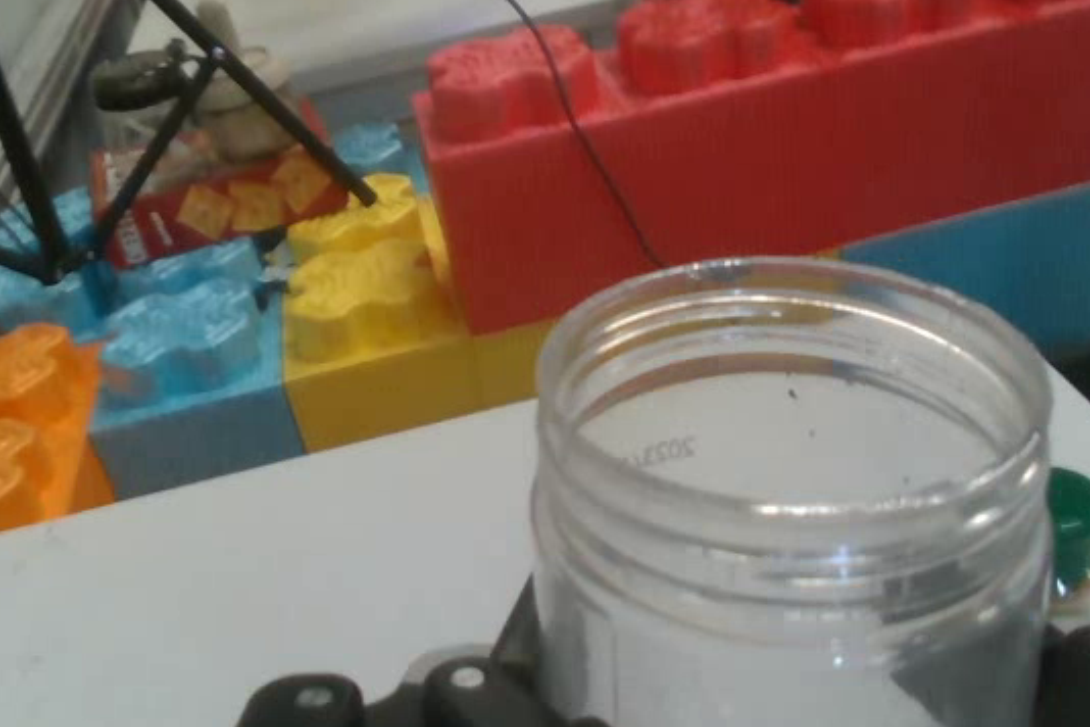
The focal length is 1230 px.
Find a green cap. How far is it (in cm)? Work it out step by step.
Pixel: (1080, 509)
Edges: (1074, 472), (1085, 578)
Size in the image = √((1085 − 1074)² + (578 − 472)²) = 107 px
True size ≈ 3.4 cm
Depth = focal length × true size / size in the image = 1230 × 3.4 / 107 = 39.1 cm
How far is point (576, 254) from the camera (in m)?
0.911
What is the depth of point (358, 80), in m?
1.284
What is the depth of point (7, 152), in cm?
94.2
